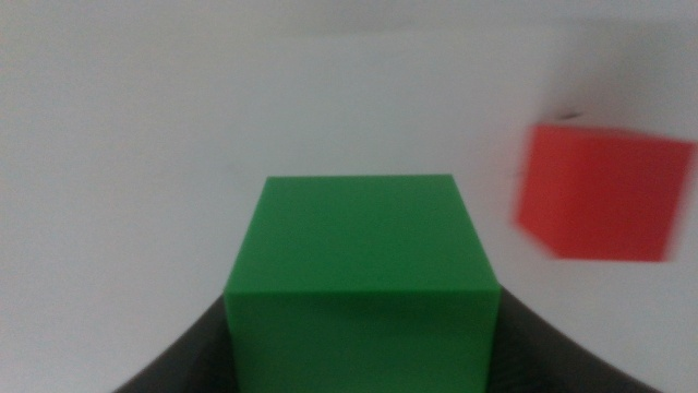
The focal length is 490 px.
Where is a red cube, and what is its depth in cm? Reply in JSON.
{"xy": [602, 193], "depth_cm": 17.9}
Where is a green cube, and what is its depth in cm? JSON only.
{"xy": [360, 277], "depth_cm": 10.5}
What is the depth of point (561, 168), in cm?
18.9
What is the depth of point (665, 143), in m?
0.174
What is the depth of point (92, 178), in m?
0.233
